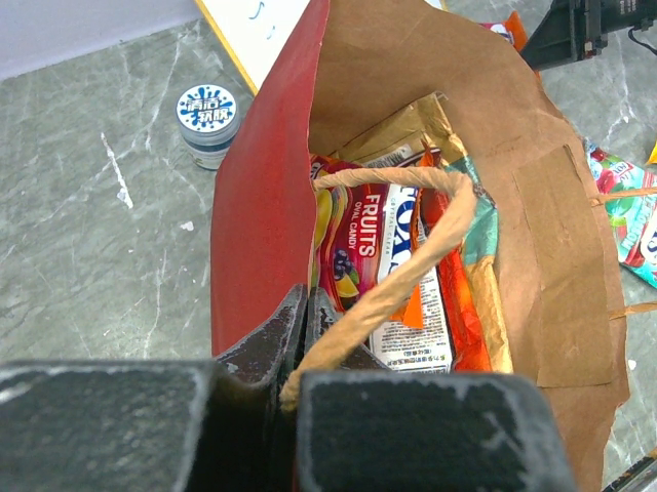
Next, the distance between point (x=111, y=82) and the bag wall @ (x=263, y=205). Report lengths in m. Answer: 0.407
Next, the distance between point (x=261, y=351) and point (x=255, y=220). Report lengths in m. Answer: 0.132
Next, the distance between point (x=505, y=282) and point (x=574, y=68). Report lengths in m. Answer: 0.469
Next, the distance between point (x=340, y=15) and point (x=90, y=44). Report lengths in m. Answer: 0.425
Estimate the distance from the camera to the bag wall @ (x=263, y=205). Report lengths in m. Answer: 0.201
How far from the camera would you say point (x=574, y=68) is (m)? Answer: 0.569
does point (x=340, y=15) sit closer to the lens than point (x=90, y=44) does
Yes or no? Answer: yes
